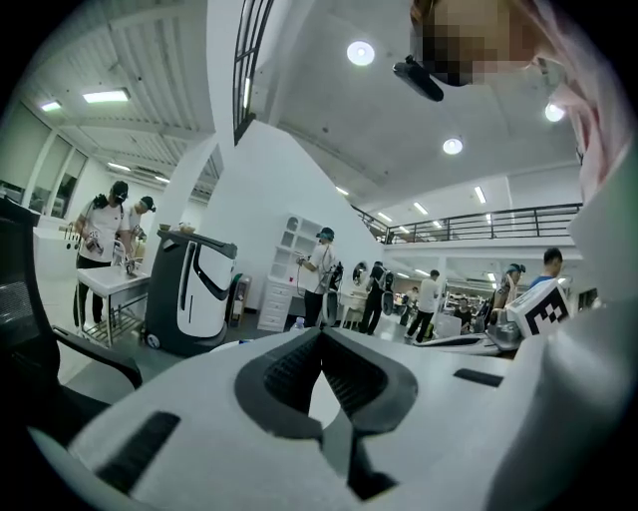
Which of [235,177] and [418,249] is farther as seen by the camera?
[418,249]

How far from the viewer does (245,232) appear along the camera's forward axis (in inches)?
90.37

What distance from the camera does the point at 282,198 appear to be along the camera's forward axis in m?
2.54

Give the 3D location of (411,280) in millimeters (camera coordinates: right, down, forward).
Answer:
(4008, 1140, 5874)

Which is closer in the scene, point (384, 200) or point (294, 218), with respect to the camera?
point (294, 218)

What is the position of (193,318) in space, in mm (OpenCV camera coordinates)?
(-970, 502, 925)

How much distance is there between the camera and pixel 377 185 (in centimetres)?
632.7

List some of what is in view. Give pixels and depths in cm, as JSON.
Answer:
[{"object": "white-and-black machine", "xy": [192, 290], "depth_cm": 94.0}]

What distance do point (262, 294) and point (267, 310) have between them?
0.53 m

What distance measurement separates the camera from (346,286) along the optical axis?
3.11 metres

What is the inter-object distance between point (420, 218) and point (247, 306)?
771.8cm

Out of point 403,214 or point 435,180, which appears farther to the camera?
point 403,214

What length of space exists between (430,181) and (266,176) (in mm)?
5882

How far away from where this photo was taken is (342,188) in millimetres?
6923

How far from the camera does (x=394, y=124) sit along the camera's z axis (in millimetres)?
3431

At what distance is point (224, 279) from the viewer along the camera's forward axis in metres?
1.16

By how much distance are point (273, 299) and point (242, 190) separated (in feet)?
6.09

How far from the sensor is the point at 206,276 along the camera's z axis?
1009mm
